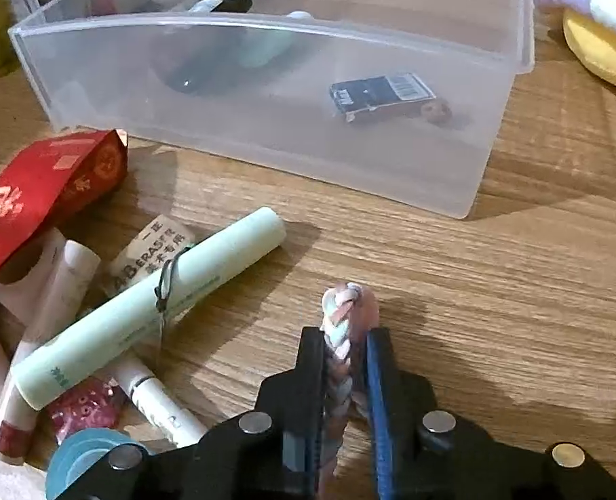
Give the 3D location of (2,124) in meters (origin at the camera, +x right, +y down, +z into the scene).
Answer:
(-0.243, -0.095, 0.254)

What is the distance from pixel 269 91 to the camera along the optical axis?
14.6 cm

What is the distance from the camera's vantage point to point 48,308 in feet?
0.405

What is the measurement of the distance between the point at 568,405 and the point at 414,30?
0.790 feet

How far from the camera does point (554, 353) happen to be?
12.0cm

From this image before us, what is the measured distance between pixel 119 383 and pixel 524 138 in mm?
207

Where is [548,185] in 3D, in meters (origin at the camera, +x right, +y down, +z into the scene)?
(0.108, -0.029, 0.166)

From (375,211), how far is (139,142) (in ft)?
0.438

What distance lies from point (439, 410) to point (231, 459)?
4.4 cm

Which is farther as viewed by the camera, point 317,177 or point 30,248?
point 317,177

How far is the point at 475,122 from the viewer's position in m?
0.120

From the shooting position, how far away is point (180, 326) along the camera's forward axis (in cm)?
14.1

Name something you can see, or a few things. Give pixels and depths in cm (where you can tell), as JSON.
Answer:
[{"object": "bin", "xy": [239, 127], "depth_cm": 17.1}, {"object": "pink-and-white braided cord", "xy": [344, 324]}, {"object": "red packet", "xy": [8, 222], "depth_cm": 13.1}, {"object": "pale green tube", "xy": [157, 303], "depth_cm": 12.3}]

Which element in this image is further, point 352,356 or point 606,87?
point 606,87

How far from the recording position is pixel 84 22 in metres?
0.149

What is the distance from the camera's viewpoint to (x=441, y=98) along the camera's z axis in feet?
0.387

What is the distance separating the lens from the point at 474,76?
0.106m

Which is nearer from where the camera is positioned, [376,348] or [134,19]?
[376,348]
